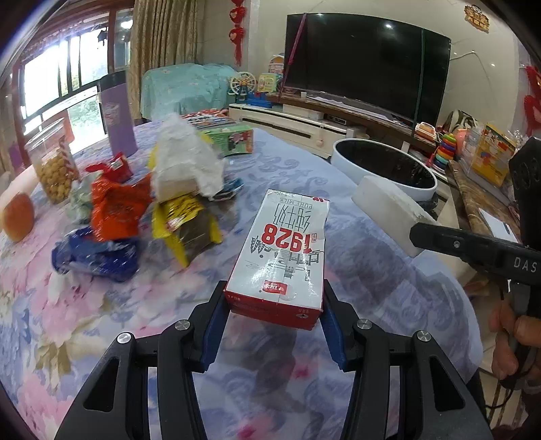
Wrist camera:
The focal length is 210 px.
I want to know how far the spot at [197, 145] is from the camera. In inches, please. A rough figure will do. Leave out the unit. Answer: 5
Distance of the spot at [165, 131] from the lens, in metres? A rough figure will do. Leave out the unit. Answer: 0.13
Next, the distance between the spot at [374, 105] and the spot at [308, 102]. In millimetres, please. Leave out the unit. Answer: 447
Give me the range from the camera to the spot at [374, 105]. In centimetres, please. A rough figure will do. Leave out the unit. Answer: 110
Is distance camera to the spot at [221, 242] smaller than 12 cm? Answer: no
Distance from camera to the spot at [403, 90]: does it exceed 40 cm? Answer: yes
